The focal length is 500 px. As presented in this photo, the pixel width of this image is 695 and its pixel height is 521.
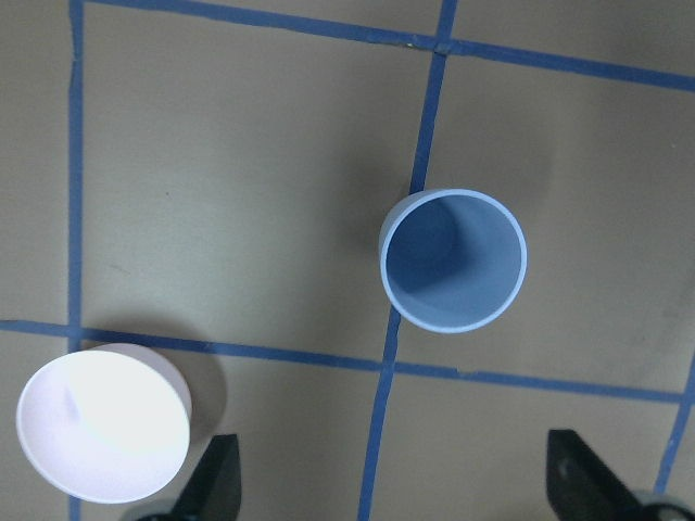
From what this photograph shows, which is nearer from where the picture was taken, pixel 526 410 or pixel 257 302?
pixel 257 302

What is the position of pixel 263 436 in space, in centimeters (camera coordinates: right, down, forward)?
(-7.0, 14.0, 40.3)

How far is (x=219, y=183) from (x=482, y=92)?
0.638 ft

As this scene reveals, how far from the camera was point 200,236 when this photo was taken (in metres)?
0.366

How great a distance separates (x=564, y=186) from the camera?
0.363 meters

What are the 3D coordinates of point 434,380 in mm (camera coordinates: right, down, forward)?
(66, 93, 395)

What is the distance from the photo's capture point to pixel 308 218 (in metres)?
0.365

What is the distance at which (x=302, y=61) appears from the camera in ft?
1.119

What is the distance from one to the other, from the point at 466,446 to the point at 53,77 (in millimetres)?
409

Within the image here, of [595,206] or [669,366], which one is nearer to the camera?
[595,206]

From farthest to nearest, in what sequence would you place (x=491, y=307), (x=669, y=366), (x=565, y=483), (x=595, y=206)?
(x=669, y=366)
(x=595, y=206)
(x=491, y=307)
(x=565, y=483)

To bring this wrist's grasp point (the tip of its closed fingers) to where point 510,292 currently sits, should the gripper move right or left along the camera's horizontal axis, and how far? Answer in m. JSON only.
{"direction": "right", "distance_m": 0.074}

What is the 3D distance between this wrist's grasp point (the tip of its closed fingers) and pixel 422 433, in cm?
26.2

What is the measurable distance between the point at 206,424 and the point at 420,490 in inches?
7.21

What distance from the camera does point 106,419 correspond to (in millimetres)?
395

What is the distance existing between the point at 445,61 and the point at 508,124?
62 millimetres

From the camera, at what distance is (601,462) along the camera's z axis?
0.405 ft

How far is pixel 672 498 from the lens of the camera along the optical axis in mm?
424

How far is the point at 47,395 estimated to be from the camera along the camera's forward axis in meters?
0.367

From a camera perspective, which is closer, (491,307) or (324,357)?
(491,307)

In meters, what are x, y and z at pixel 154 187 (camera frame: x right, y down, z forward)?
(-0.139, -0.054, 0.358)

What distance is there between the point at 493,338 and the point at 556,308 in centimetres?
5.2

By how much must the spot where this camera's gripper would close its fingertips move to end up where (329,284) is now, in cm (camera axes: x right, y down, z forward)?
(-2.8, -4.1, 21.6)

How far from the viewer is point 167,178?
0.357 m

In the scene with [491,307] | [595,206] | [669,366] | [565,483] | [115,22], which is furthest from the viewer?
[669,366]

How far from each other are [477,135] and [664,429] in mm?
285

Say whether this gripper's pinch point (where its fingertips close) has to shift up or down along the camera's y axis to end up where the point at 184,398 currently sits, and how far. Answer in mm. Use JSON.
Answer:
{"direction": "down", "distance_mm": 40}
